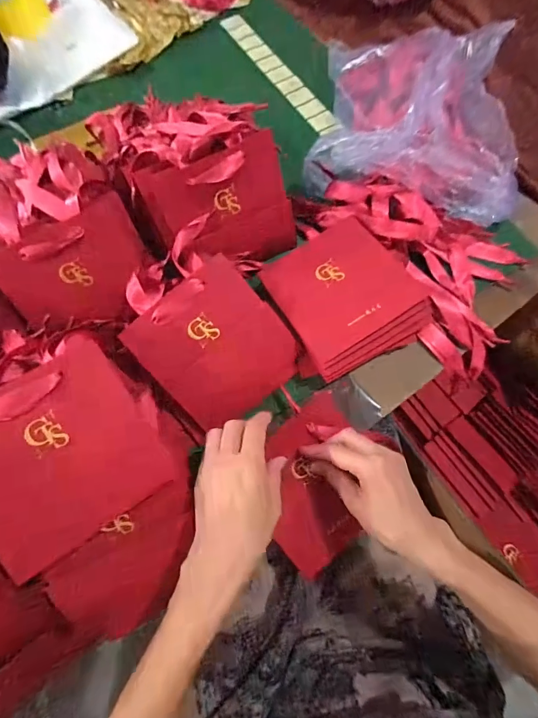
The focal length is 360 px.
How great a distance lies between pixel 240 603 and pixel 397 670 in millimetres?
183

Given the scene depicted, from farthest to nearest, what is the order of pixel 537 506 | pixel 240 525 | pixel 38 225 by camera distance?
pixel 537 506
pixel 38 225
pixel 240 525

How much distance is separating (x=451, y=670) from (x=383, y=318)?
39.9cm

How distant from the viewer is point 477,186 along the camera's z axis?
0.420 metres

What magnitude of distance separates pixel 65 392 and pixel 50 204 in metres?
0.207

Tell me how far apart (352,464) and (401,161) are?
340 mm

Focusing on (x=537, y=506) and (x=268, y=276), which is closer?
(x=268, y=276)

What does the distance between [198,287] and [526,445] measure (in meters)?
0.619

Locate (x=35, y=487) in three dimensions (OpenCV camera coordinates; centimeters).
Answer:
(-18.8, 10.3, 29.1)

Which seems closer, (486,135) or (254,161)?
(254,161)

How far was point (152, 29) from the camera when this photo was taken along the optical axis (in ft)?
1.976

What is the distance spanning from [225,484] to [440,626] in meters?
0.348

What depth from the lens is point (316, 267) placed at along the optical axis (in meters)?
0.426

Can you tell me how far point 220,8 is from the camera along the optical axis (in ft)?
2.057

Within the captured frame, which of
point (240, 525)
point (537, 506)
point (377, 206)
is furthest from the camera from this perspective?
point (537, 506)

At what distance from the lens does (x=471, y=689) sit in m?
0.389

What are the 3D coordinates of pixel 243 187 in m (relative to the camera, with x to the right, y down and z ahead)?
(-0.028, -0.189, 0.398)

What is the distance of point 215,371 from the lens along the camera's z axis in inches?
15.44

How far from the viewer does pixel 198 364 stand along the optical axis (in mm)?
385

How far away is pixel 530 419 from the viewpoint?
0.624m

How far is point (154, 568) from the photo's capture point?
0.344 metres

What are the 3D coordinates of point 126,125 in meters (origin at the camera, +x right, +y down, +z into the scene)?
(-0.186, -0.305, 0.474)

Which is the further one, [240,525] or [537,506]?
[537,506]
